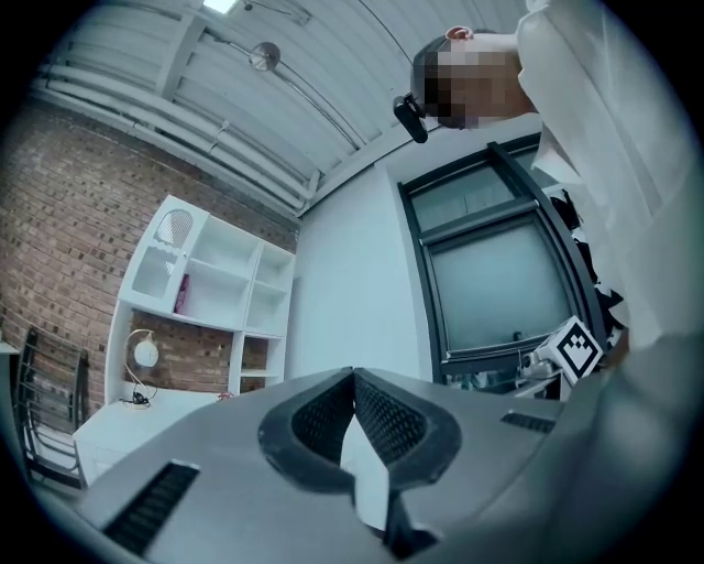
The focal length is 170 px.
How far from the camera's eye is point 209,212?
110.7cm

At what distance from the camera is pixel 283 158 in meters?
1.458

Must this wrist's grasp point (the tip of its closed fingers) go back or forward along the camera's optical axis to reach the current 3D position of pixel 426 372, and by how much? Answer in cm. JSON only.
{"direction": "forward", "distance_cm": 61.6}

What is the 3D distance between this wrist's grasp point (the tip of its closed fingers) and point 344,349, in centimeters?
93.4

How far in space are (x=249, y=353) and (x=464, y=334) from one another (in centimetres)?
153.7

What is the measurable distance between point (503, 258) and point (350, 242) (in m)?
1.057

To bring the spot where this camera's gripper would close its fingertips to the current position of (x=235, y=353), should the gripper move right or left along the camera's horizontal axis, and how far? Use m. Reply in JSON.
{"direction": "left", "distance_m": 0.757}

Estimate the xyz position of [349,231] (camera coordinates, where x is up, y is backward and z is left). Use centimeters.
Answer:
(41.0, -128.5, 1.5)

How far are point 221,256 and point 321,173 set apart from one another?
1.373 m

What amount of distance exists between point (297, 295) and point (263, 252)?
1.623 ft

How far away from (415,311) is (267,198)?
1801 millimetres

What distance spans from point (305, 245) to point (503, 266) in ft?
5.636

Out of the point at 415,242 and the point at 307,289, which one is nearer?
the point at 415,242

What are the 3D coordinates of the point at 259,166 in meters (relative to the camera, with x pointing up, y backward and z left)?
(1.072, -1.222, 0.846)

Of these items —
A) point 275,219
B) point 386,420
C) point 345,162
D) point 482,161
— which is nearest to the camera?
point 386,420

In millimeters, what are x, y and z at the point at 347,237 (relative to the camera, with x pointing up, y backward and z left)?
(363, -1281, 32)

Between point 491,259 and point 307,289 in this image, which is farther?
point 307,289

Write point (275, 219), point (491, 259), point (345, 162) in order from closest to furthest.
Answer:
point (491, 259) < point (345, 162) < point (275, 219)

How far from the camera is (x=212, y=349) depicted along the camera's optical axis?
950mm

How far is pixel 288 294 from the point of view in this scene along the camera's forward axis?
123.2 cm

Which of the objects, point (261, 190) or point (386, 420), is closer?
point (386, 420)

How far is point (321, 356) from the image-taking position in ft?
3.538

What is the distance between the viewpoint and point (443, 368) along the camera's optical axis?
2.689 feet

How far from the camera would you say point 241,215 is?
135.6cm

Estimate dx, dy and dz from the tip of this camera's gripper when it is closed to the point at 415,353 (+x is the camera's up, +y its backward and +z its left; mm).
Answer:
(-269, -592, -288)

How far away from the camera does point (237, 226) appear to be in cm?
130.4

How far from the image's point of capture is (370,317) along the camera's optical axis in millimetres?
925
